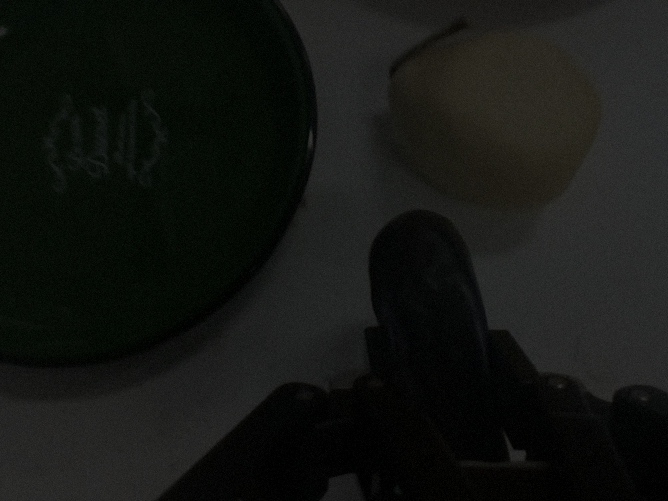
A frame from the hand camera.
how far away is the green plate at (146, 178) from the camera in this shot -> 0.306 m
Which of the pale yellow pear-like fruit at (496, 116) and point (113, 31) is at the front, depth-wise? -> The pale yellow pear-like fruit at (496, 116)
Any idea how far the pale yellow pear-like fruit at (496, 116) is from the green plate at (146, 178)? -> 0.165 m
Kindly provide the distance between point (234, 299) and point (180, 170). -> 0.069 m
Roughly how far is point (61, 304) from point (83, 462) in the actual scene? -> 0.070 m
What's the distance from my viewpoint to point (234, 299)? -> 0.291 m
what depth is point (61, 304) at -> 0.288 m
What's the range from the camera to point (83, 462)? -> 0.275 m
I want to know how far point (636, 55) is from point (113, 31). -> 0.262 m
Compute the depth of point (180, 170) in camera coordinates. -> 0.305 m
